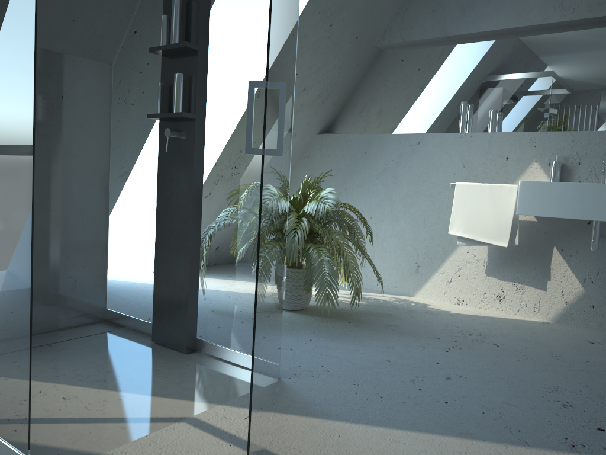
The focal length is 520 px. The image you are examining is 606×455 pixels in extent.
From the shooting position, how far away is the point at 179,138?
2375 millimetres

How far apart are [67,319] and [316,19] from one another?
2.40 meters

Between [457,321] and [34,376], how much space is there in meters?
2.37

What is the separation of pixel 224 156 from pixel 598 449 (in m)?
1.76

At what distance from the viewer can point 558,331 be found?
3177 mm

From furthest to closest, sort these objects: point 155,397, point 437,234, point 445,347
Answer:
point 437,234, point 445,347, point 155,397

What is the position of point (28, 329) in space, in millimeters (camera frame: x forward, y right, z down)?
(1319, -691, 255)

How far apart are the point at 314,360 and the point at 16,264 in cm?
141

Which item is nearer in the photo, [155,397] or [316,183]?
[155,397]

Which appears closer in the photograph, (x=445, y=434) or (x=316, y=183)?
(x=445, y=434)

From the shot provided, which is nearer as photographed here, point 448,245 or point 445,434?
point 445,434

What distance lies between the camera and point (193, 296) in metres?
2.39

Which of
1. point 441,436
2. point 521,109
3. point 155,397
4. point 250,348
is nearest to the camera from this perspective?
point 441,436

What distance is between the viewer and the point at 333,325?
3.02 metres

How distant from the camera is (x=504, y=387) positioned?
220cm

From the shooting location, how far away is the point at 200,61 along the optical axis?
2297mm

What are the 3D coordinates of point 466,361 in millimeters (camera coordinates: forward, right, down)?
(2501, 780, 639)

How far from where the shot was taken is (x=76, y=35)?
2.53m

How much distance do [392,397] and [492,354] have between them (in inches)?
34.4

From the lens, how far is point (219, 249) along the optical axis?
2329 mm

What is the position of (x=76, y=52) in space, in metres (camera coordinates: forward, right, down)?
(2.59, -1.12, -0.86)

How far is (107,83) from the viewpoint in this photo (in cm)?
275

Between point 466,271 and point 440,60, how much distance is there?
157cm
